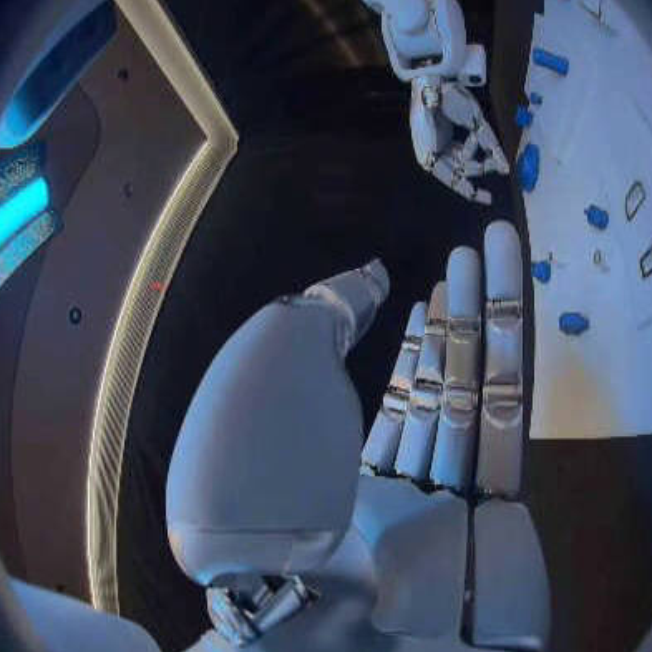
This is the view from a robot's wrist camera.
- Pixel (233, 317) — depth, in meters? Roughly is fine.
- 0.95m.
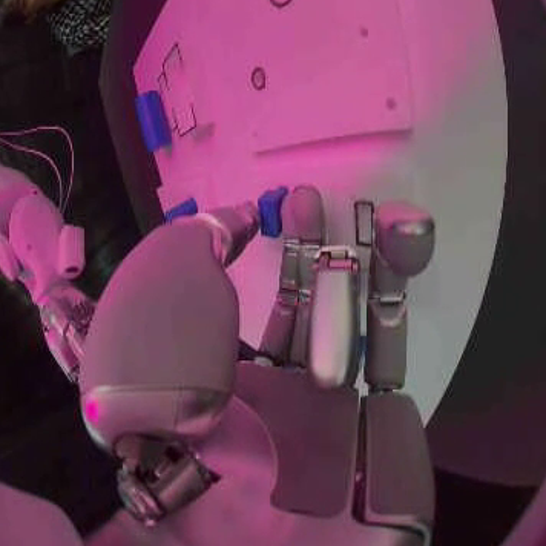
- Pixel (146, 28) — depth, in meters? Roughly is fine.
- 0.16m.
